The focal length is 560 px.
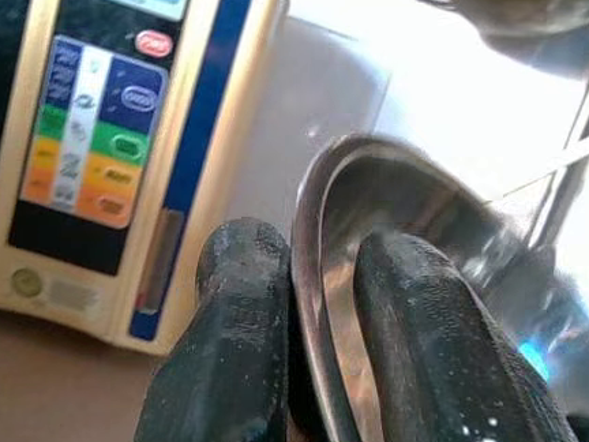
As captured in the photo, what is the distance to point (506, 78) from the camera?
490mm

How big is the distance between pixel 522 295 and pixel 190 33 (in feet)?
0.752

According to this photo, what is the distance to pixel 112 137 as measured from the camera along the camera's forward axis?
1.065ft

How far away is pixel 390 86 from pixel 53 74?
28.9 centimetres

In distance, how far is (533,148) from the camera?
1.635 feet

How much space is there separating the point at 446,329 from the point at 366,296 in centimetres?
2.0

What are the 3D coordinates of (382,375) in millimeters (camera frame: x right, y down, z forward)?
(11, 20, 71)

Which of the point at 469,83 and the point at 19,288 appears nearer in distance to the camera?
the point at 19,288

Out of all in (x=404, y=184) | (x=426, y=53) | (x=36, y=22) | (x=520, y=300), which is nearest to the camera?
(x=404, y=184)

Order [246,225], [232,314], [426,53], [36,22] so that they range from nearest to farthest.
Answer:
[232,314] < [246,225] < [36,22] < [426,53]

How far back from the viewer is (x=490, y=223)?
0.201 m

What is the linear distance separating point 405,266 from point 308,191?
32mm

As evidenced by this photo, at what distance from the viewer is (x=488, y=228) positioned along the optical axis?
20.2 cm

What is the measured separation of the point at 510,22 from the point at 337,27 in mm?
146

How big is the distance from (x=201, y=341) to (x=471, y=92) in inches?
18.82

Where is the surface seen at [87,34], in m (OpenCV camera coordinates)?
(-0.120, -0.108, 0.313)

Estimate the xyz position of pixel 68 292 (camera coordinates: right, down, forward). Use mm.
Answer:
(-143, 45, 343)

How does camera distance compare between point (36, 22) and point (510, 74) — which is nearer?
point (36, 22)

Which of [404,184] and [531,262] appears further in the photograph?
[531,262]

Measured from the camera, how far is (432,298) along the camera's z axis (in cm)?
7.1

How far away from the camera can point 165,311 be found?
0.352 metres

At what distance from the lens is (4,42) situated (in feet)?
1.028

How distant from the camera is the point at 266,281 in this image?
0.077 metres
